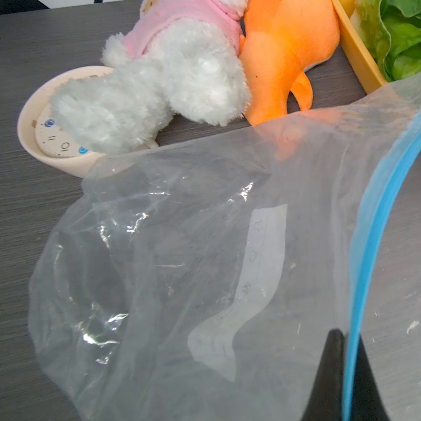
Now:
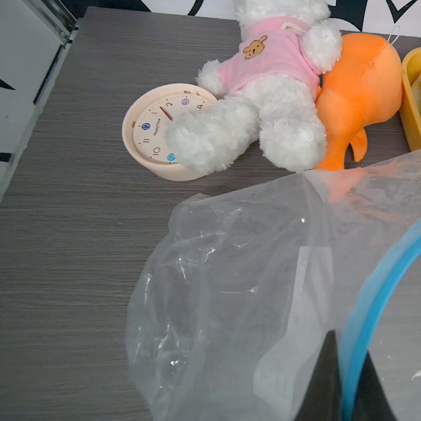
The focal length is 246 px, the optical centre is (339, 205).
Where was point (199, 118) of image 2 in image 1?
[87, 83]
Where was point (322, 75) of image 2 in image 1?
[240, 19]
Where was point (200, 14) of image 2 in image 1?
[105, 1]
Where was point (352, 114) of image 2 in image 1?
[281, 52]
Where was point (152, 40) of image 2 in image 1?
[54, 37]
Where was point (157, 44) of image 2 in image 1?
[60, 40]
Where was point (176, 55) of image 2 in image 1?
[83, 47]
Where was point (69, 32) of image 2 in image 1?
out of view
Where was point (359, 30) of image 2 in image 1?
out of view
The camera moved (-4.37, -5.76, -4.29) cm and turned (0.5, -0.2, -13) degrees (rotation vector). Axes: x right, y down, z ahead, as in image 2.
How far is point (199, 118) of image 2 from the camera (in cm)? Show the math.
Same point in image 1: (87, 83)
Lens distortion: small, but non-square pixels can throw off triangulation
Depth by eye ≈ 26.1 cm
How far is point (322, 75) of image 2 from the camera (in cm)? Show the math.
Same point in image 1: (240, 19)
Lens distortion: small, but non-square pixels can throw off triangulation
Depth by eye ≈ 32.6 cm
